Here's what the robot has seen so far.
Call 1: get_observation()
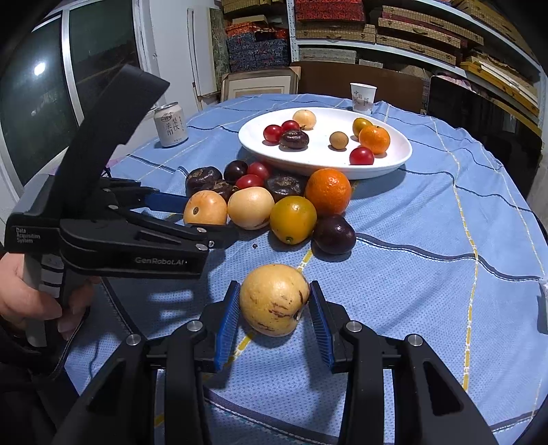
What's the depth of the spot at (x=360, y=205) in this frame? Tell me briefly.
Somewhere near 7.9 inches.
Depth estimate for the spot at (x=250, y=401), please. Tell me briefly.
Approximately 3.5 inches.
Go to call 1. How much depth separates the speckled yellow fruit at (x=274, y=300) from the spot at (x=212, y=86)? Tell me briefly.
I'd say 49.3 inches.
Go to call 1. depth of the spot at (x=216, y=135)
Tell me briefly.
Close to 14.7 inches.
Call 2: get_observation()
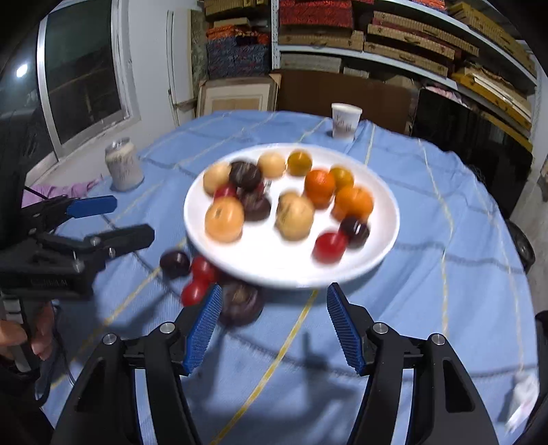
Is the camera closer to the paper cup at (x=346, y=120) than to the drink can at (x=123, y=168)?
no
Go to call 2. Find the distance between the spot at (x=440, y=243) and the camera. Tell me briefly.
Its depth is about 8.1 inches.
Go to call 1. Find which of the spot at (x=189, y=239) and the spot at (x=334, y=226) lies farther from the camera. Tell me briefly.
The spot at (x=334, y=226) sits farther back.
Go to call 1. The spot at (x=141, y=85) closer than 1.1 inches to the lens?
no
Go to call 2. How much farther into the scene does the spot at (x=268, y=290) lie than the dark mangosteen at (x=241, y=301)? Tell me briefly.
My estimate is 1.1 inches.
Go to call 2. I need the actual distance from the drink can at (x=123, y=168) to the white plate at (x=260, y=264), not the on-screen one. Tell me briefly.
Straight line: 11.9 inches.
